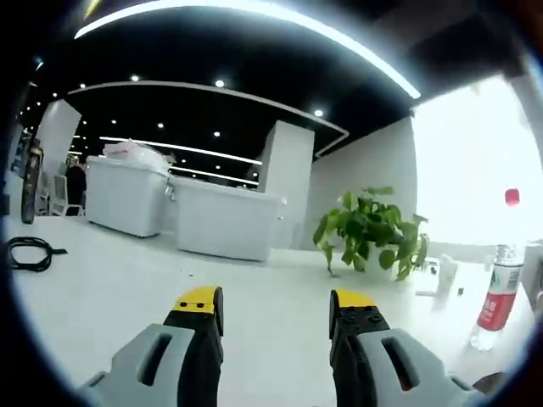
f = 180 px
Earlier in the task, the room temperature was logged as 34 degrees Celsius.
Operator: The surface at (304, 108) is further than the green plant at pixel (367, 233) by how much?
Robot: 223 centimeters
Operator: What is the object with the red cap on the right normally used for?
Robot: Holding a drink
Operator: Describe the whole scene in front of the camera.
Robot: A white table stretches out under a dark ceiling with bright lights. On it are white bins, a leafy potted plant, a clear bottle with a red label and a black cable. Two gripper fingers with yellow tips reach in from the bottom of the view.
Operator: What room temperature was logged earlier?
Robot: 34 degrees Celsius
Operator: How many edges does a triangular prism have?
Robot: A triangular prism has nine edges.
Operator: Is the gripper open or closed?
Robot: The gripper is open, with a gap between its two fingers.
